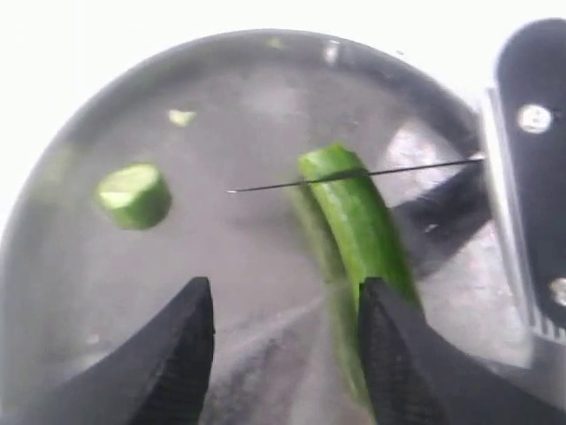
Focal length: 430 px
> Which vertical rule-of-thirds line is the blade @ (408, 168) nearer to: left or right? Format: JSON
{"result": "right"}
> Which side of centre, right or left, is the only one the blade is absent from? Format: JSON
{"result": "left"}
